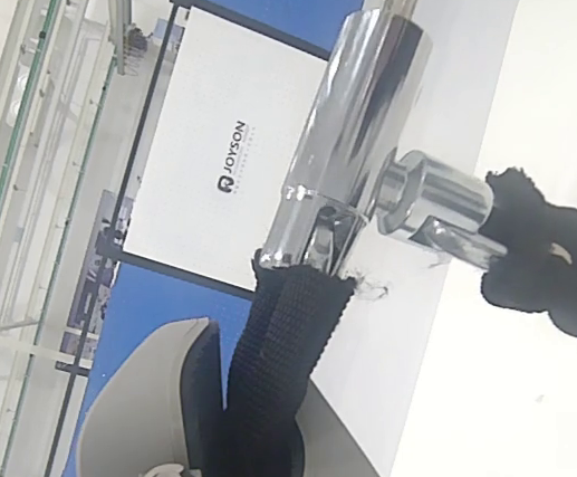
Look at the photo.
The nearer to the camera, of pixel (35,2) and pixel (134,158), is pixel (134,158).
Pixel (420,304) sits one hundred ninety-two centimetres from the camera.
The estimated depth of pixel (165,165) from the camera is three hundred three centimetres.
Between pixel (221,291) and pixel (424,401), the one that comes first in depth is pixel (424,401).
Measured from the camera, pixel (233,295) is three hundred ten centimetres away.
